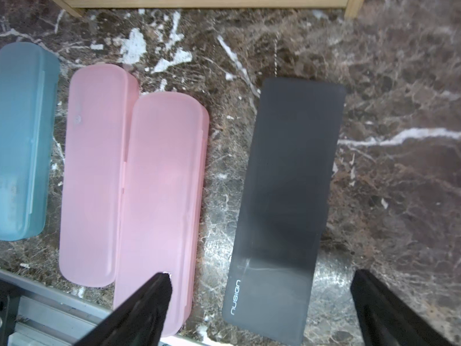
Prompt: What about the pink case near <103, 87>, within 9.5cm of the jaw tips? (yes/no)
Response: no

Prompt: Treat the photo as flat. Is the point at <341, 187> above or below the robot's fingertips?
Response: above

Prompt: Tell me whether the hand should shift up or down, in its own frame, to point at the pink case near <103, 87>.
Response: up

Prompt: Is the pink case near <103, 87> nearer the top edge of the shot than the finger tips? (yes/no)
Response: yes

